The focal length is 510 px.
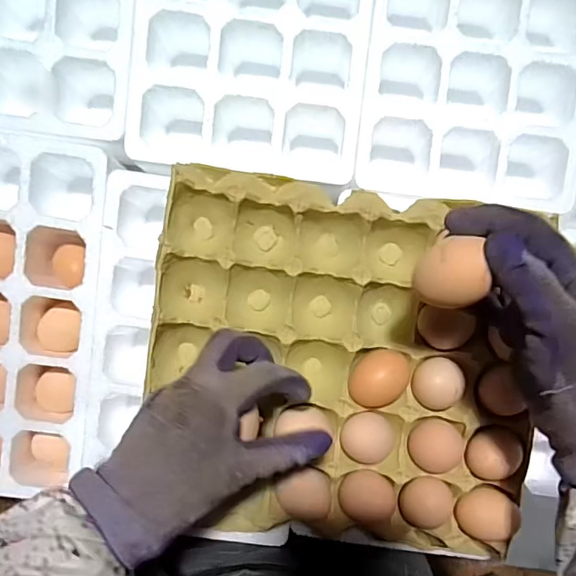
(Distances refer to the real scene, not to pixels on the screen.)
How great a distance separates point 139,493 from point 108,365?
7.40 inches

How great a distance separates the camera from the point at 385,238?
1.391 feet

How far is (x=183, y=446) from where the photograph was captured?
275mm

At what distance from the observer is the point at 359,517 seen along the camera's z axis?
36.7cm

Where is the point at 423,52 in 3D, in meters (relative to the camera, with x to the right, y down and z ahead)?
(0.111, -0.178, 0.436)

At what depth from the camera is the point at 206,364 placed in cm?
31.2

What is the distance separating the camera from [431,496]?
36.5 centimetres

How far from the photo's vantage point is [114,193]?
44.0cm

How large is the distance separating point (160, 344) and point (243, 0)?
0.910 feet

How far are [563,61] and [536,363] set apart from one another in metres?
0.295

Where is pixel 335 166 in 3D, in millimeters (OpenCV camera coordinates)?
(42, -90, 435)

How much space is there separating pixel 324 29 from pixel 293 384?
288 millimetres

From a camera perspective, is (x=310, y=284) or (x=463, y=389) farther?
(x=310, y=284)

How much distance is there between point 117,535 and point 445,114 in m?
0.387

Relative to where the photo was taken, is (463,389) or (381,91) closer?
(463,389)

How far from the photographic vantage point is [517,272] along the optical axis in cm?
25.7

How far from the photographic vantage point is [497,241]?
0.875 feet

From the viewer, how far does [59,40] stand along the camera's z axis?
1.487 ft

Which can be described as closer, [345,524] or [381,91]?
[345,524]

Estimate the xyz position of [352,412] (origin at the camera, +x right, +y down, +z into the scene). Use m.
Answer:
(0.052, 0.100, 0.376)

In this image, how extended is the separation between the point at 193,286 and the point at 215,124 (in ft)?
0.426
